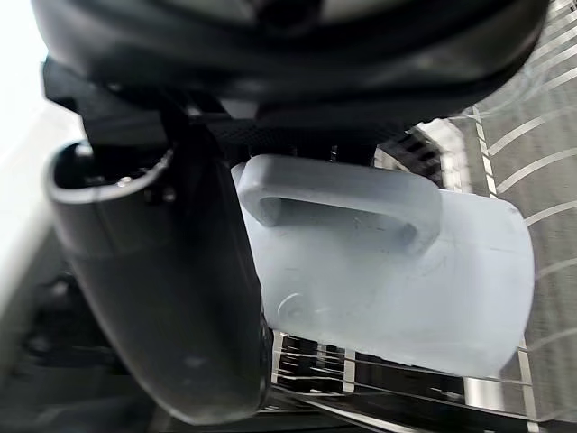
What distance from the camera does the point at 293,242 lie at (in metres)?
0.10

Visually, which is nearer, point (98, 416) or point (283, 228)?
point (283, 228)

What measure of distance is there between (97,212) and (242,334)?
0.04 m

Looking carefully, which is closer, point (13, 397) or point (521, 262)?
point (521, 262)

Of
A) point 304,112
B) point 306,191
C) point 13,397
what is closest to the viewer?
point 304,112

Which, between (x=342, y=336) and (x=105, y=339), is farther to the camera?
(x=105, y=339)

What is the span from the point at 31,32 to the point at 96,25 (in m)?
0.27

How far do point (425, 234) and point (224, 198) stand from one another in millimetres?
64

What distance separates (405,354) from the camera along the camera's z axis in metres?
0.09

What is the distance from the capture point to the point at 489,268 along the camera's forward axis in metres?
0.09

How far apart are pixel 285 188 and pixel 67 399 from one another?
0.21 meters

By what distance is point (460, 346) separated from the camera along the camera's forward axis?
0.299 ft

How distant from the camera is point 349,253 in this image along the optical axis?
3.91 inches

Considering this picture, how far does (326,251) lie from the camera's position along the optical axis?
0.10 metres

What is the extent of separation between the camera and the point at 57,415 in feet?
0.55

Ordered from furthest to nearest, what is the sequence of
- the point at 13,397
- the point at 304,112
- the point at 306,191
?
the point at 13,397
the point at 306,191
the point at 304,112

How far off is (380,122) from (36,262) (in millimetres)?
240

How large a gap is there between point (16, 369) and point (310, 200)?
0.21 m

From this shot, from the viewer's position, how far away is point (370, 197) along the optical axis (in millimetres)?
79

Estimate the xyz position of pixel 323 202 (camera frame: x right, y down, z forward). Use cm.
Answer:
(0.9, -0.5, 8.1)

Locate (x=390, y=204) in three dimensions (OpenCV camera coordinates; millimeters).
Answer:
(29, -5, 79)

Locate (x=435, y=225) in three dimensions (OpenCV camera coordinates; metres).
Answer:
(0.044, 0.002, 0.083)

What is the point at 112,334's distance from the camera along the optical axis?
54mm
